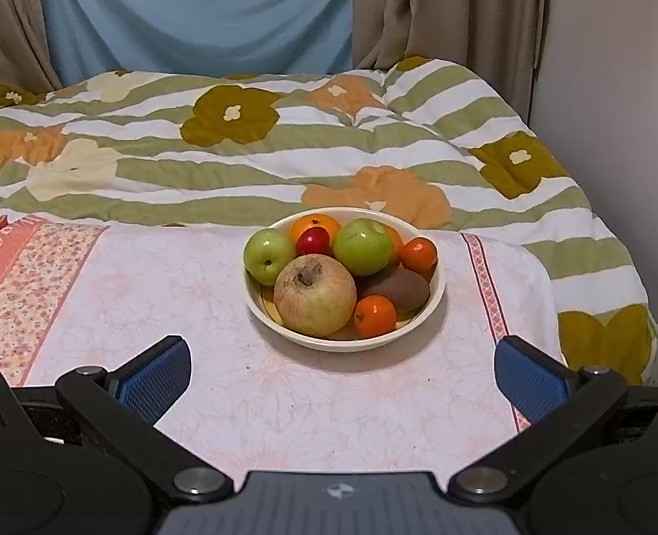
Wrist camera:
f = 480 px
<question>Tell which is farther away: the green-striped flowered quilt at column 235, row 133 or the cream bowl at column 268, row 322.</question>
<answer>the green-striped flowered quilt</answer>
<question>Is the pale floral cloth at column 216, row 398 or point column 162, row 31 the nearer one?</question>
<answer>the pale floral cloth at column 216, row 398</answer>
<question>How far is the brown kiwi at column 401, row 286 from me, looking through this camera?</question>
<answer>approximately 17.4 inches</answer>
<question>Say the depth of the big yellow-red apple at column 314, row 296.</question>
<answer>approximately 15.7 inches</answer>
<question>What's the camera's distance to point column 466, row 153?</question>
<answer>approximately 40.9 inches</answer>
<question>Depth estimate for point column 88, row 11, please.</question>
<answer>approximately 55.4 inches</answer>
